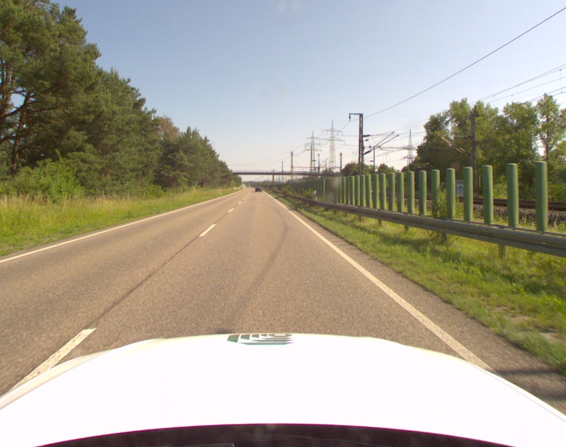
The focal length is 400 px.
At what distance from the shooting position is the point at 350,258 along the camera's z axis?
28.1 ft

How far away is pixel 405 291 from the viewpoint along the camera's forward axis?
5937 mm

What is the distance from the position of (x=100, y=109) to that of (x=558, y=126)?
59614 mm

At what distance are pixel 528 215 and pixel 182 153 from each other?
152 ft

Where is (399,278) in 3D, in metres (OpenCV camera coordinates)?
(1.85, 0.86, 6.67)

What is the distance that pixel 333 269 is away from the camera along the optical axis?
7404 millimetres

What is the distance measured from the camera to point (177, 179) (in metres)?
60.8

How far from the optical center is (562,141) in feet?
188

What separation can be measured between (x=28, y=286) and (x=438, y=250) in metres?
7.90

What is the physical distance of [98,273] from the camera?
277 inches

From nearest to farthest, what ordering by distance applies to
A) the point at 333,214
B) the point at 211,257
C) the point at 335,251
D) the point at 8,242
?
the point at 211,257 → the point at 335,251 → the point at 8,242 → the point at 333,214

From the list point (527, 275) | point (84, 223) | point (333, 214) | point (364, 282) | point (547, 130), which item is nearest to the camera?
point (364, 282)

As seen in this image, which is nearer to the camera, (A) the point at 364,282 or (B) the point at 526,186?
(A) the point at 364,282

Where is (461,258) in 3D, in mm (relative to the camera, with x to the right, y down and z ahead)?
(3390, 626, 7959)

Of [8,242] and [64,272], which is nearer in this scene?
[64,272]

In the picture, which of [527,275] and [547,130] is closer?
[527,275]

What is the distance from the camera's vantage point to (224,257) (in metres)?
8.59

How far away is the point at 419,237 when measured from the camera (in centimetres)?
1099

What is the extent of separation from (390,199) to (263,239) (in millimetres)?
4601

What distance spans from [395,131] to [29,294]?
4847 cm

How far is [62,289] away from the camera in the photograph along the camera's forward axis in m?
5.89

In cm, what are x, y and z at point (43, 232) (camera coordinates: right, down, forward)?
(-833, 29, 1320)

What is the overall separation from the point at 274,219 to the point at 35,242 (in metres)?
9.74
